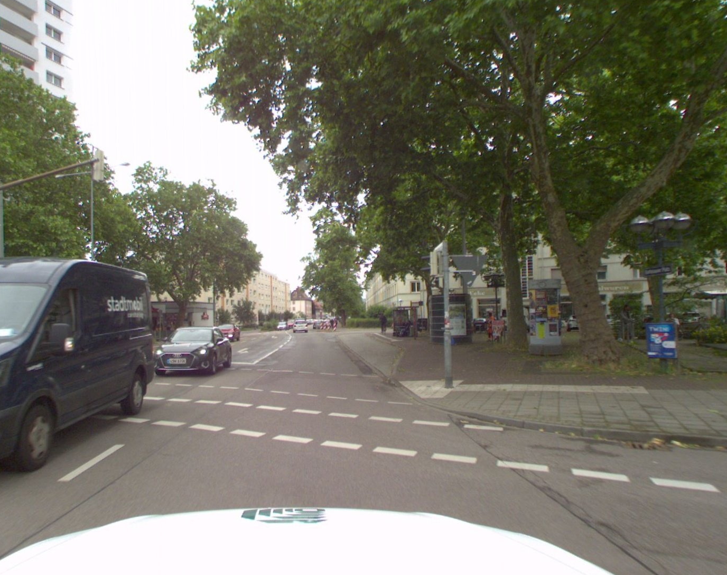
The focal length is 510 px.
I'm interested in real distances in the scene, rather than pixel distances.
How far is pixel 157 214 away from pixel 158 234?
2042mm

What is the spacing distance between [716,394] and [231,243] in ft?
152

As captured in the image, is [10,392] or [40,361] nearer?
[10,392]

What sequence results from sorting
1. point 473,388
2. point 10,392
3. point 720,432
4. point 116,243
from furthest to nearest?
1. point 116,243
2. point 473,388
3. point 720,432
4. point 10,392

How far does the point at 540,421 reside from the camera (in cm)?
813

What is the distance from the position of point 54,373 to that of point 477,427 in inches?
235

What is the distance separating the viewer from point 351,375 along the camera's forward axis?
1558cm

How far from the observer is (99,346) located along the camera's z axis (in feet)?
21.0

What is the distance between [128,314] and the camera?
7.76m

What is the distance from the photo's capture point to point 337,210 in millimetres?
24768

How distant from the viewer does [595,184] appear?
23110 millimetres

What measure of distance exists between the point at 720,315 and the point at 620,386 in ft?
71.2

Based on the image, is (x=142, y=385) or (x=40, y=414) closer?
(x=40, y=414)

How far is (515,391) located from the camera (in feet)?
37.8

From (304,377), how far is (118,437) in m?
8.35

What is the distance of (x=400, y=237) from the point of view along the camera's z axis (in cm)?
3200

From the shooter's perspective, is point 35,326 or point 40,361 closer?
point 40,361

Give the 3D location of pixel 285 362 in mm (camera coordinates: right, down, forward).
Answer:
(-3340, 3004, 20679)

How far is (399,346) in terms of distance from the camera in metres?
32.4

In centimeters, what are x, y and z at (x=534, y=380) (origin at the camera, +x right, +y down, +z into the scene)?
(398, 224, 1326)

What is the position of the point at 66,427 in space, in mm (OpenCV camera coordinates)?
(-3514, 1620, 5455)

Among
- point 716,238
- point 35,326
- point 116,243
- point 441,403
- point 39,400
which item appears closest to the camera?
point 39,400

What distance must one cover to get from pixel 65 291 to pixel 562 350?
2008cm
